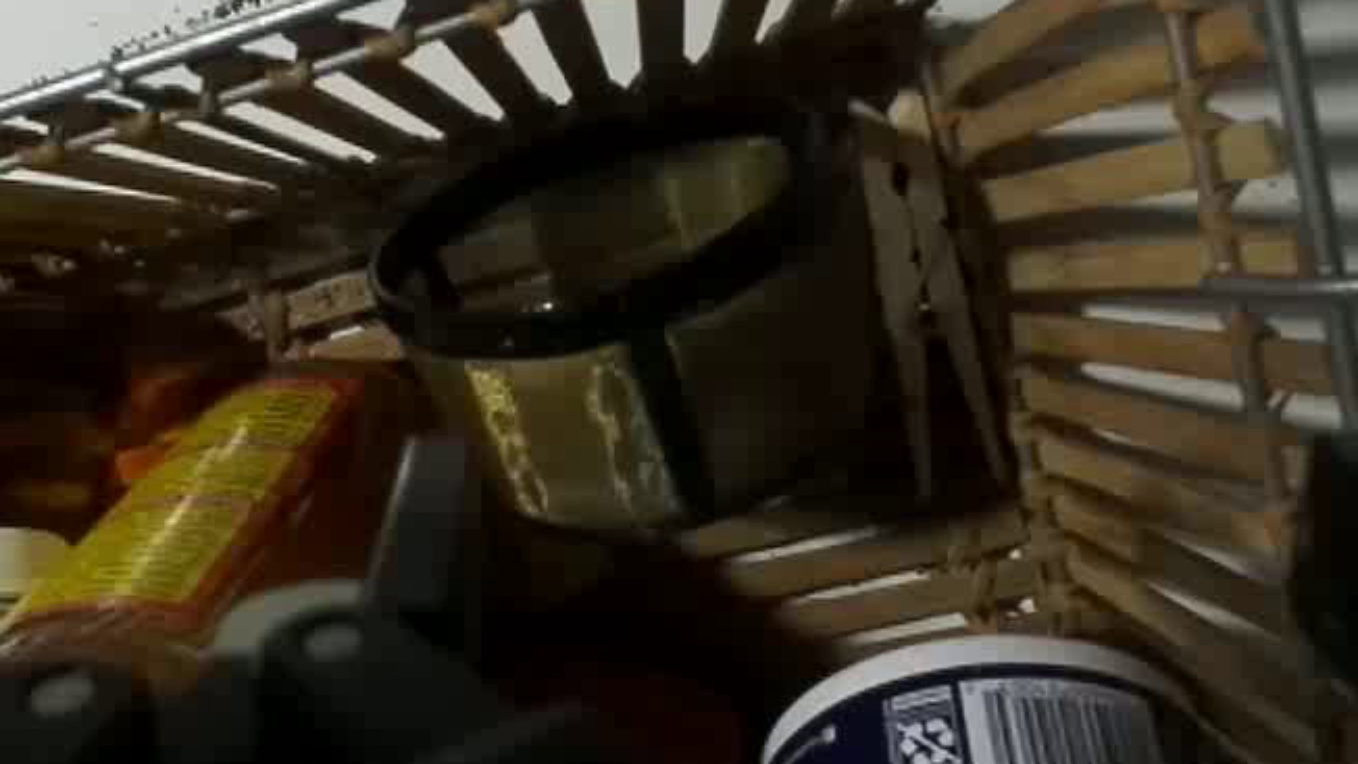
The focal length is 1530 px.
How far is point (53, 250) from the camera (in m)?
0.33
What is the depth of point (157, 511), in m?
0.26
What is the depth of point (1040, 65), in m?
0.28
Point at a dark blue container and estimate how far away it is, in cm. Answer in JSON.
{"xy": [973, 744], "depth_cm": 25.7}
